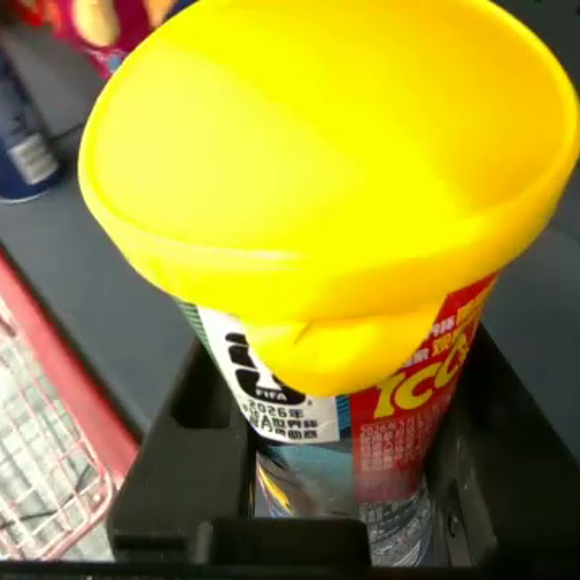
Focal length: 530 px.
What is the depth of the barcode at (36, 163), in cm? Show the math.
Actual size ≈ 3.1 cm
Edge pixels: (23, 142), (45, 178)
Size in pixels = √((45 − 23)² + (178 − 142)²) = 42 px
Depth = focal length × actual size ÷ size in pixels = 530 × 3.1 ÷ 42 = 39.1 cm
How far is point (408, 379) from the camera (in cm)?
6.9
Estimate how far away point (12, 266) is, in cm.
39.4
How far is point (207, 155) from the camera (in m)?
0.062
